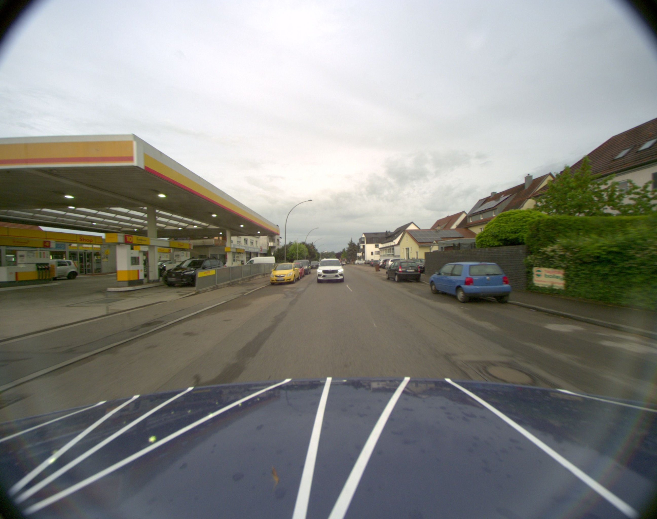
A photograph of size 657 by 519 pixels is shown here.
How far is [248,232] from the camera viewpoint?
28.9 m

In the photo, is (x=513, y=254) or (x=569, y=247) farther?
(x=513, y=254)

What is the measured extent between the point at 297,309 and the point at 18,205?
17950mm

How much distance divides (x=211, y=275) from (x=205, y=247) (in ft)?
73.1

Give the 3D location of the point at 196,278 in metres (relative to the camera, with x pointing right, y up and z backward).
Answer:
(-6.55, -0.79, -11.32)

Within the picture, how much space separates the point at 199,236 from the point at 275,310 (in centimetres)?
2942

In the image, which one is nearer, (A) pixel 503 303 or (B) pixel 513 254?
(A) pixel 503 303

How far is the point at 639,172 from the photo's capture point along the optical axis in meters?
15.8

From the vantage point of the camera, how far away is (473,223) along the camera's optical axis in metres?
38.9

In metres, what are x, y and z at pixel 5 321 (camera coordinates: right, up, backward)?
(-9.79, -1.79, -6.97)

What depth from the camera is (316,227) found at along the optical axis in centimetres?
5790

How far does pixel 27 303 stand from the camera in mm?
9426

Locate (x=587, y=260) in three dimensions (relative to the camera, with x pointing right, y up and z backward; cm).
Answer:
(792, 4, -710)

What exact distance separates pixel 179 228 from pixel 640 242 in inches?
1171

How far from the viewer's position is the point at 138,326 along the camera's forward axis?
646cm

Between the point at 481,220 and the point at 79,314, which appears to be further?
the point at 481,220

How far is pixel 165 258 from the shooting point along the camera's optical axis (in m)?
24.4

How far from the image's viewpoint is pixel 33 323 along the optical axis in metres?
6.73

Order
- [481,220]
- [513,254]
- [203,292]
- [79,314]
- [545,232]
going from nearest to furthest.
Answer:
[79,314] → [545,232] → [513,254] → [203,292] → [481,220]

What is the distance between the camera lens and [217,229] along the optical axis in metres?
25.0

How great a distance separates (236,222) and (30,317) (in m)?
14.2

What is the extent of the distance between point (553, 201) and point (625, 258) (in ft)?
44.7

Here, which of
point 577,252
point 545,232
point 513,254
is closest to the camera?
point 577,252
